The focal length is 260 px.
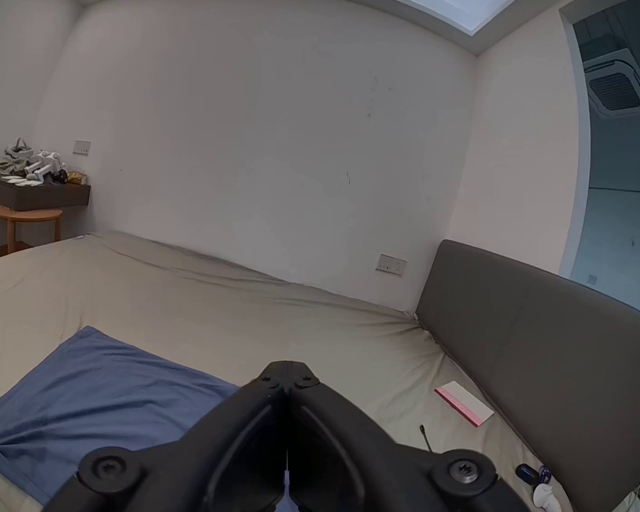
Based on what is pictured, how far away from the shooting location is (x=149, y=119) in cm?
116.9

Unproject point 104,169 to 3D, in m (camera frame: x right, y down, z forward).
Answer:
(-1.365, -0.564, 1.193)

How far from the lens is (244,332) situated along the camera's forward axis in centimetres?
79.7

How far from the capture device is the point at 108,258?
0.900 metres

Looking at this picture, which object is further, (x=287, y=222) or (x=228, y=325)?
(x=287, y=222)

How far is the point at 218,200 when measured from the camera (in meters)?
1.322

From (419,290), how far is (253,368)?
1210mm

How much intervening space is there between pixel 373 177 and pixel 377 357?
943 millimetres

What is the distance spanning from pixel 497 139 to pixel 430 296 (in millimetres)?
956

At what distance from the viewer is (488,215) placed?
1127mm

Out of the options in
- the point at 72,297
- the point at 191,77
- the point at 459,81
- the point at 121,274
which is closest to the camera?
the point at 72,297

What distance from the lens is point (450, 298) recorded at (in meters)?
1.208

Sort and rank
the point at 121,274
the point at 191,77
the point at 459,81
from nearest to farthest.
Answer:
the point at 121,274, the point at 191,77, the point at 459,81

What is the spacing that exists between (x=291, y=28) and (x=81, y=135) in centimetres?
157.3

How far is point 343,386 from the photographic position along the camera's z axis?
678 millimetres

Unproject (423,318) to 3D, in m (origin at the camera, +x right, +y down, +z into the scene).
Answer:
(0.602, 0.356, 1.393)

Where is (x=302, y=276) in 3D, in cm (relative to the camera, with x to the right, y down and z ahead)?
(-9.8, 11.5, 145.2)

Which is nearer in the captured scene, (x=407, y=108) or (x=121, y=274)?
(x=121, y=274)

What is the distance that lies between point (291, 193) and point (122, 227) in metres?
1.093

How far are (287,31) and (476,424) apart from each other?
2.047m

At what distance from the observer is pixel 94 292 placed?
634mm

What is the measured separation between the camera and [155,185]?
1.262m
